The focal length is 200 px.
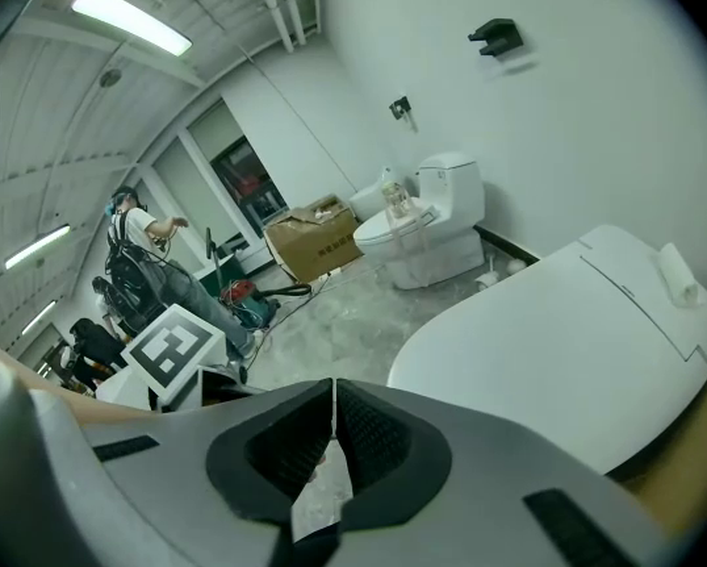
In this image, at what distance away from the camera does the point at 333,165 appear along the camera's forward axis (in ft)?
7.968

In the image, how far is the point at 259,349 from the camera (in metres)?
1.373

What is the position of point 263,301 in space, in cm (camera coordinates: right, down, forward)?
(-76.1, 15.7, 157.5)

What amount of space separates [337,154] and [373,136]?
54.3cm

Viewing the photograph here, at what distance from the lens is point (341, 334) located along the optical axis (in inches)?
46.68

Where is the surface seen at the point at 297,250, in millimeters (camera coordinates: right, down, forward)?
(-509, -303, 1757)

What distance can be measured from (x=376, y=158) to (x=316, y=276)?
1.823 meters

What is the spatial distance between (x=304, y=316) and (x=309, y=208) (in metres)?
1.404

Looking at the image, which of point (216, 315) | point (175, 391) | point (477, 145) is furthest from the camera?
point (216, 315)

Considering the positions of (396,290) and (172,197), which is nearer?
(396,290)

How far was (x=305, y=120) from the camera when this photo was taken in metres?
2.089

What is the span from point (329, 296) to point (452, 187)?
3.749ft

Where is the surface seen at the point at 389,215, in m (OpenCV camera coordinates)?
(0.183, -0.340, 0.960)

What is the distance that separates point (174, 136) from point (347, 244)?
3.280 meters

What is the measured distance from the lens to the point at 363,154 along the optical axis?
2379 mm

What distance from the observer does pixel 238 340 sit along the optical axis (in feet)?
4.039

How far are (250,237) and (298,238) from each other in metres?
1.748

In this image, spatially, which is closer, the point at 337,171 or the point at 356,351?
the point at 356,351

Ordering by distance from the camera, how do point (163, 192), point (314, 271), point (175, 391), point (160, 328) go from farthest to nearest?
1. point (163, 192)
2. point (314, 271)
3. point (160, 328)
4. point (175, 391)

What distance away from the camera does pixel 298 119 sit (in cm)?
206.8

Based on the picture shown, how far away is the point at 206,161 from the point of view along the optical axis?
2313 mm

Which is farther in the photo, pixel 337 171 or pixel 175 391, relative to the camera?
pixel 337 171

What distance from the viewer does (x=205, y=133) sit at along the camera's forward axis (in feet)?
6.857
